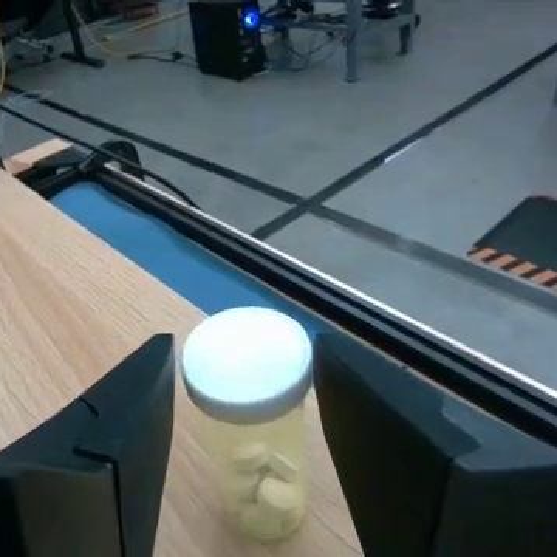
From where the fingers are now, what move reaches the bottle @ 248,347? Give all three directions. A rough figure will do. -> left 2 millimeters; up 5 millimeters; back 3 millimeters
